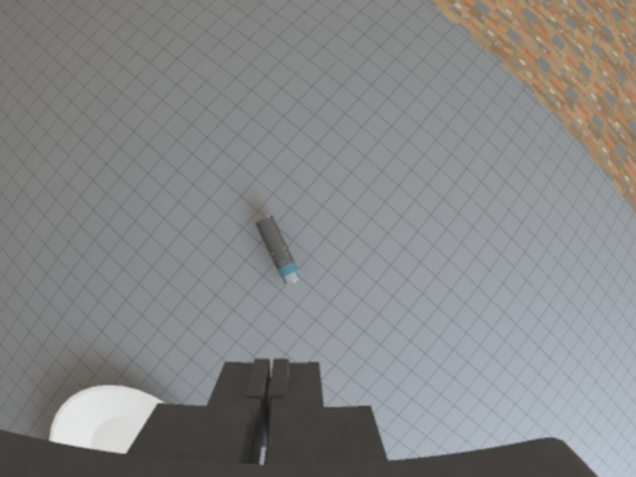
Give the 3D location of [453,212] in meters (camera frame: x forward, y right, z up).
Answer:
(0.325, 0.110, 0.021)

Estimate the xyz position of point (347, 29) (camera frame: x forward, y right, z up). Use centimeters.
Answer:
(32.6, 2.7, 17.8)

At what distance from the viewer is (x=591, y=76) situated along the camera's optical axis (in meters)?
1.356

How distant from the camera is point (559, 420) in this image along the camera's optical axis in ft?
1.069

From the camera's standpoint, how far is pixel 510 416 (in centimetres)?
32.2

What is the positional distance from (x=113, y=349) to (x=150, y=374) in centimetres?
3.6

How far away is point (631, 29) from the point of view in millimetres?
1403

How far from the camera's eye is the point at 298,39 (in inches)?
12.69

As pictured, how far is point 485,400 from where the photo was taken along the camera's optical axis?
0.320 m

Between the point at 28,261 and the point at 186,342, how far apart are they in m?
0.156

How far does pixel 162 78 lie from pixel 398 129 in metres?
0.198

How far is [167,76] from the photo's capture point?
1.023ft

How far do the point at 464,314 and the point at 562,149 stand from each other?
18.2 cm

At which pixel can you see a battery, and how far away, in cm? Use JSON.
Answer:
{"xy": [278, 249], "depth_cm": 29.8}

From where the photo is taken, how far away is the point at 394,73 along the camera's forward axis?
0.328m
